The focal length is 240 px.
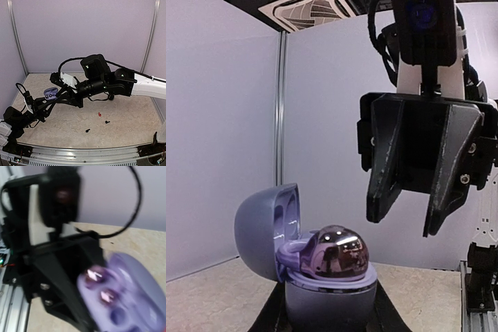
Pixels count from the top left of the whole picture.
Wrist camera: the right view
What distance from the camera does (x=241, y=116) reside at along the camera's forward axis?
83.4 centimetres

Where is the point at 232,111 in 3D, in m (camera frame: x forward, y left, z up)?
(0.791, 0.345, 0.193)

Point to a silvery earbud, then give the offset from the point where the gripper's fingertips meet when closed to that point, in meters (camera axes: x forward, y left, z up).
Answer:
[337, 252], offset (-0.033, -0.003, 0.028)

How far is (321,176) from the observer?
37.09 inches

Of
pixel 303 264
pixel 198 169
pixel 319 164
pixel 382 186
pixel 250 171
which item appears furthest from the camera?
pixel 319 164

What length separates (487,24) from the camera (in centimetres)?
64.3

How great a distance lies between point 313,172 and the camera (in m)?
0.960

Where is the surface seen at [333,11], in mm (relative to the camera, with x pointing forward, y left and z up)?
(1016, -14, 743)

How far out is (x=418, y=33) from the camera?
116 mm

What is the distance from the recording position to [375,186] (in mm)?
114

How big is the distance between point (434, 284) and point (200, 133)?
2.678 feet

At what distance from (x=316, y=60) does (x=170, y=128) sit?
0.628m

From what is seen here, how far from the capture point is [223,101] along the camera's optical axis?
2.466 feet

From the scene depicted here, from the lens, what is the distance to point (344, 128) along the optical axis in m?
0.897

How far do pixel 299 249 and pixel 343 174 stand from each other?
0.843 meters

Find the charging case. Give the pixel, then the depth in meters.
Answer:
(326,301), 0.056 meters

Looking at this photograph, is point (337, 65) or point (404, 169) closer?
point (404, 169)

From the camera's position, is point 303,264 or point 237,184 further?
point 237,184

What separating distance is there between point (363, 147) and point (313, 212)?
2.673 feet
